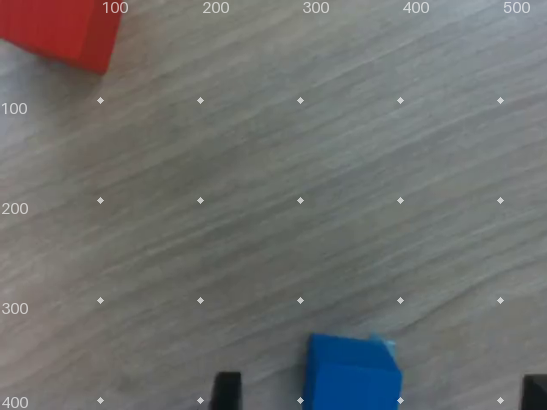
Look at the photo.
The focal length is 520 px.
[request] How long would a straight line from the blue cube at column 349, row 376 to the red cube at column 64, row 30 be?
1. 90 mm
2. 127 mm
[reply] 2. 127 mm
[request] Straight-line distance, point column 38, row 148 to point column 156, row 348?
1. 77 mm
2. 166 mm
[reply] 1. 77 mm
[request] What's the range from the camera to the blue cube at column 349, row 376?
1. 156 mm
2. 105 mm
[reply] 1. 156 mm
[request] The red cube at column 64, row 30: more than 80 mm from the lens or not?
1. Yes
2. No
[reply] 1. Yes
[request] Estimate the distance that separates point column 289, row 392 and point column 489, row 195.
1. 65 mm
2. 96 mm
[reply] 2. 96 mm
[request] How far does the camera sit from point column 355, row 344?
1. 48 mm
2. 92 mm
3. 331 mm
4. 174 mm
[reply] 4. 174 mm
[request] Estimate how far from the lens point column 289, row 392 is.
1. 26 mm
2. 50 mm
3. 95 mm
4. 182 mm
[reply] 4. 182 mm
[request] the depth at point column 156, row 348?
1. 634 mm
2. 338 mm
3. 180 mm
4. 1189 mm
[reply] 3. 180 mm
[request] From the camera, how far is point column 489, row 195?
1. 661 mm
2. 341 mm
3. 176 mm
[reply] 3. 176 mm
